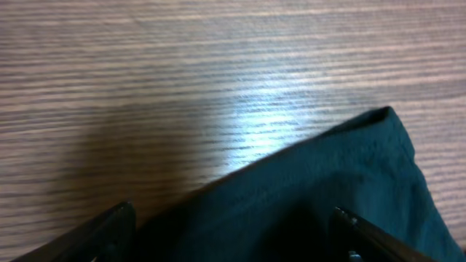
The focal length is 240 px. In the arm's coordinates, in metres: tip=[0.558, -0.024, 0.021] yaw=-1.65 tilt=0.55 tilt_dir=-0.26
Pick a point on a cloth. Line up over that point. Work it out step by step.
Cloth: pixel (255, 219)
Where the gripper would land: (226, 202)
Error right in the image ≈ 0.015 m
Error up in the image ≈ -0.009 m
Image right, in the arm's axes = (cos(yaw), sin(yaw)) = (cos(-1.65), sin(-1.65)) = (-0.079, -0.997)
Image up, in the arm's axes = (-sin(yaw), cos(yaw)) = (0.997, -0.079)
Move = error right × image right + error up × image up = 0.015 × (-0.079, -0.997) + (-0.009) × (0.997, -0.079) = (-0.010, -0.014) m
Goal = tip + move = (0.558, -0.024) + (-0.010, -0.014) = (0.548, -0.038) m
Length of the move = √((-0.010)² + (-0.014)²) = 0.017 m
Lined up already (within 0.02 m)? 0.017 < 0.02, so yes
